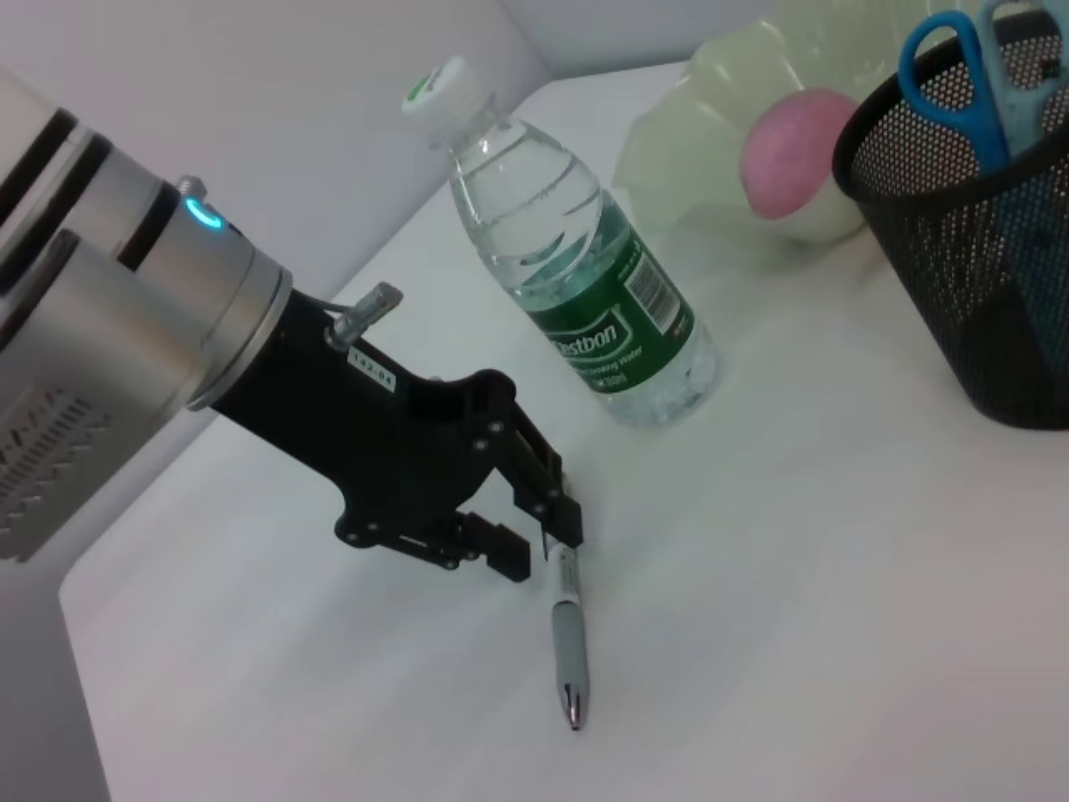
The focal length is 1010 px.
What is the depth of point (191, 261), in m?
0.296
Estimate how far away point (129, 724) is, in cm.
57.3
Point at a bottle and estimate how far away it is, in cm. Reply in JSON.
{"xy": [585, 276], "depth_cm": 40.8}
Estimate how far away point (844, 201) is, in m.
0.427
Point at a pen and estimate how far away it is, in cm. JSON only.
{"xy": [568, 642], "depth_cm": 38.9}
